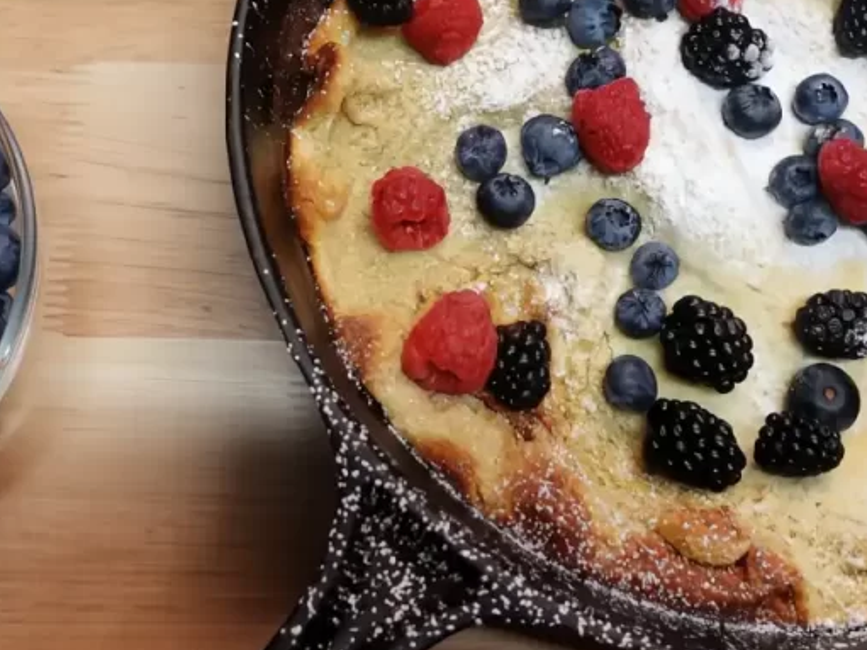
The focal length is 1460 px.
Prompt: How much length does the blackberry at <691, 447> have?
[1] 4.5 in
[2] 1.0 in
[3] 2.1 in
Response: 2

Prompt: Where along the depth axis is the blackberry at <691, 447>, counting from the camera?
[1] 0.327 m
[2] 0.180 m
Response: 1

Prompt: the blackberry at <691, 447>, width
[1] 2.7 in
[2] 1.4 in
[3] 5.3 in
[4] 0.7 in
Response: 4

